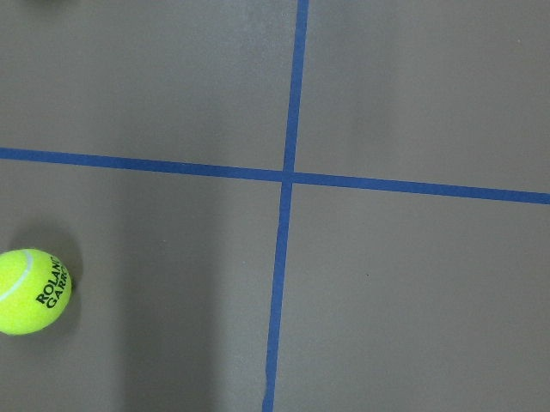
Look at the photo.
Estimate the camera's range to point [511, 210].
about 370 mm
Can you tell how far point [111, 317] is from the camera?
about 364 mm
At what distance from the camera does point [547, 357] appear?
about 373 mm
